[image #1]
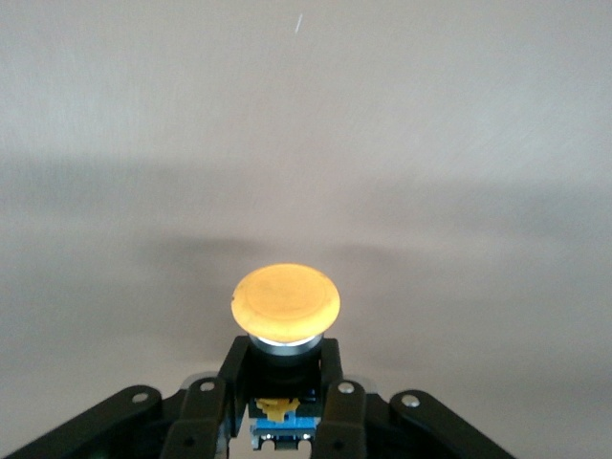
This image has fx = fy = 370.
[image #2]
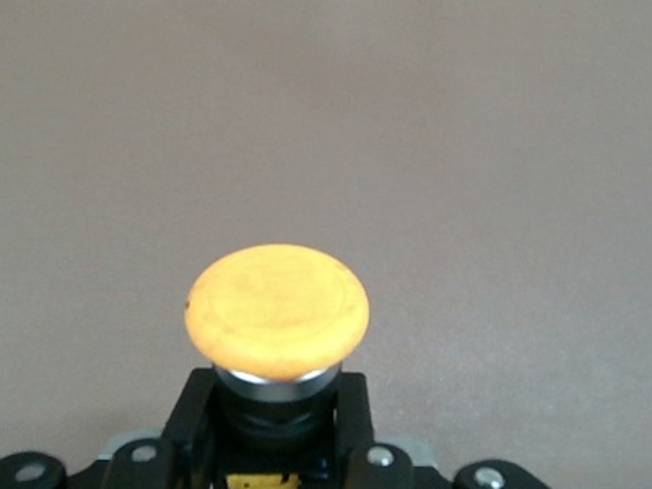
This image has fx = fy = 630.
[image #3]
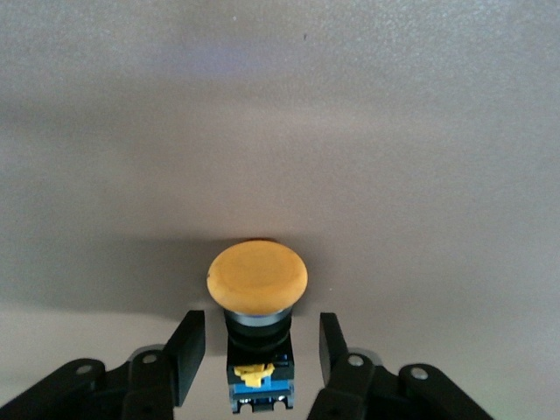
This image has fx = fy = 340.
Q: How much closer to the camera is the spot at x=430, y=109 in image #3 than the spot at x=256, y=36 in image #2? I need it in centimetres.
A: 22.7cm
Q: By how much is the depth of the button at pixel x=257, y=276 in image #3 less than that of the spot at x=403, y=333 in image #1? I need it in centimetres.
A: 12.2cm
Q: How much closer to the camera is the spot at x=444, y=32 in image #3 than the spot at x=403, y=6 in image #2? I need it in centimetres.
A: 27.1cm
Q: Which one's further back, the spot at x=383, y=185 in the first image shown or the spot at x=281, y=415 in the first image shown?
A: the spot at x=383, y=185 in the first image shown
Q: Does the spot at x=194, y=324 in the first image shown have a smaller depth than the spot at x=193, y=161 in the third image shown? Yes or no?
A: no
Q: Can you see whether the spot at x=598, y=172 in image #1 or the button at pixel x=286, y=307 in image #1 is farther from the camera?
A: the spot at x=598, y=172 in image #1
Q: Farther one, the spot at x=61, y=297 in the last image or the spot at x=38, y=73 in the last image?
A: the spot at x=61, y=297 in the last image
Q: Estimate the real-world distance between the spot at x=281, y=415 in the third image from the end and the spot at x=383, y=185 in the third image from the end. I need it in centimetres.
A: approx. 14.7cm
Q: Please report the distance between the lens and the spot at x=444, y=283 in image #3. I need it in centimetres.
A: approx. 17.1cm
